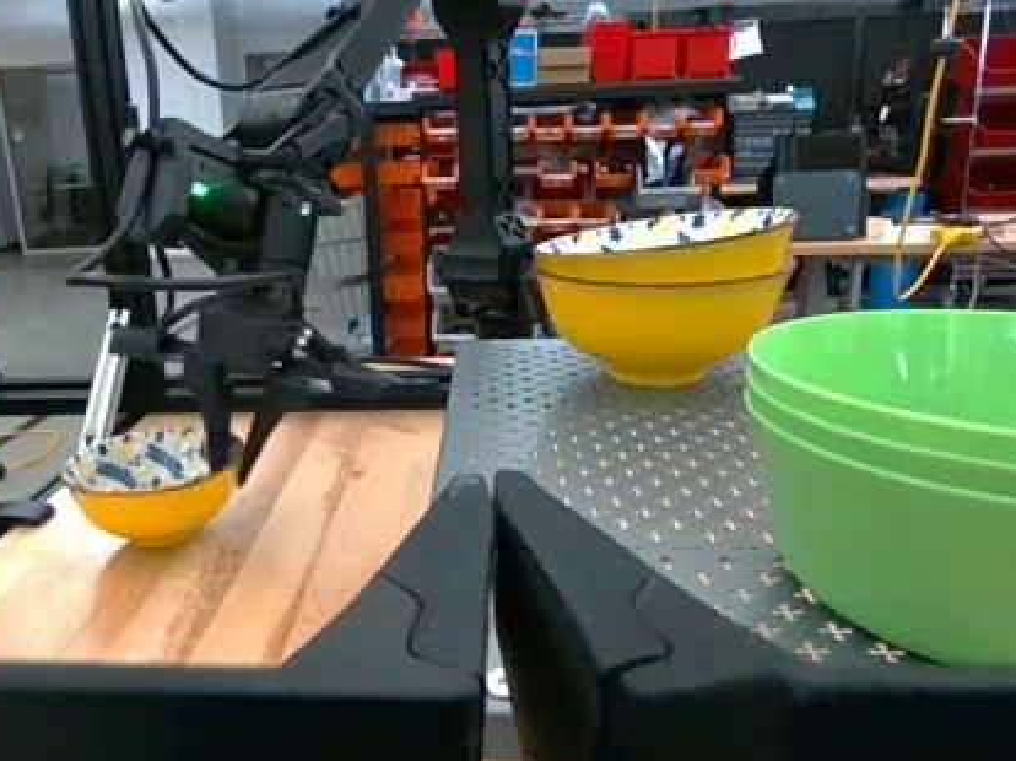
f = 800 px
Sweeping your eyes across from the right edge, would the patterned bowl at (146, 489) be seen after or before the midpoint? After
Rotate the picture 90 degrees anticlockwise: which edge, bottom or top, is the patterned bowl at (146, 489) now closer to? Bottom
